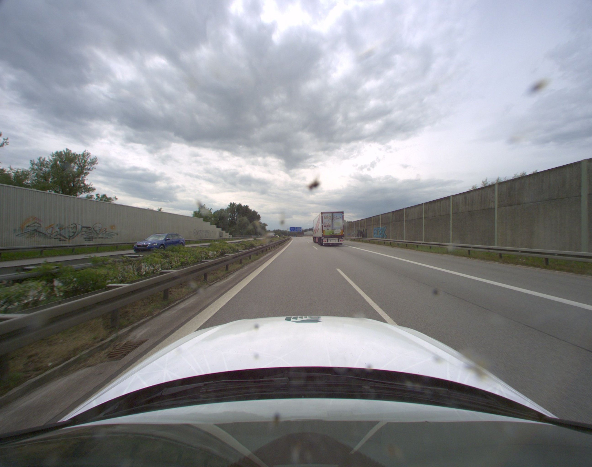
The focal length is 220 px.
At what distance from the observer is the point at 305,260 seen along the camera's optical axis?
1287cm

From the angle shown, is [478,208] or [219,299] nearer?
[219,299]

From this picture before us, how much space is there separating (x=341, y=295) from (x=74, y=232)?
76.0 ft

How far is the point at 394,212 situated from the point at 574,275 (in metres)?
21.5

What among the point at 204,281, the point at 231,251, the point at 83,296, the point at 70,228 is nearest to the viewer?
the point at 83,296

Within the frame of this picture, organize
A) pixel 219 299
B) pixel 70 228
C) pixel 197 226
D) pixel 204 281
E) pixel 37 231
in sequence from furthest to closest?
pixel 197 226, pixel 70 228, pixel 37 231, pixel 204 281, pixel 219 299

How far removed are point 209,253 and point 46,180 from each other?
49.8 meters

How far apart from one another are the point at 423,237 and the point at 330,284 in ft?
59.3

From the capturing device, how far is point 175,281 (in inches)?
181

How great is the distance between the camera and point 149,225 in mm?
27286

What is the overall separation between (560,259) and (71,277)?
1520 centimetres

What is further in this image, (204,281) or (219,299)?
(204,281)

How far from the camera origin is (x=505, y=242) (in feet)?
40.2

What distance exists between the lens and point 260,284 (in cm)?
685

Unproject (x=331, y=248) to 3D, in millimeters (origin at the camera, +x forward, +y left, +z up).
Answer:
(21359, -3025, -1600)

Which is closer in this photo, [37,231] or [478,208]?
[478,208]

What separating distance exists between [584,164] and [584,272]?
4.69m

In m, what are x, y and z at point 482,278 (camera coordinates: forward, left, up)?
(6.92, -5.72, -1.42)

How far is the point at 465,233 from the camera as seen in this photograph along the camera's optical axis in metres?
15.4

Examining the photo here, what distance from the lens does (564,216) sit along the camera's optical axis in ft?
31.0

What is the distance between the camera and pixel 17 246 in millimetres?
14346

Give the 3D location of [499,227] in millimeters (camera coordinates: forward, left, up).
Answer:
(12645, -11364, 264)

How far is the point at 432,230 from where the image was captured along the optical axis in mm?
19484
